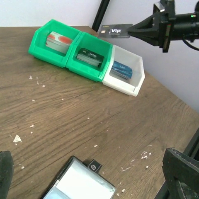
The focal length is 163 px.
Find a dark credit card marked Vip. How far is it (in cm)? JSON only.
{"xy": [115, 31], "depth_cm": 42.6}
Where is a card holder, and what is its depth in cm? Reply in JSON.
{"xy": [81, 185], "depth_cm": 29.2}
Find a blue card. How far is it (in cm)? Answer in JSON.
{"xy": [122, 69], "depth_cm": 60.4}
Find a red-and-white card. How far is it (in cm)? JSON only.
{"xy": [59, 39], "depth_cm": 57.4}
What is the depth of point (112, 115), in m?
0.458
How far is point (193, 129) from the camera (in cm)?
54.1
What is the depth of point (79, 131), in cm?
38.2
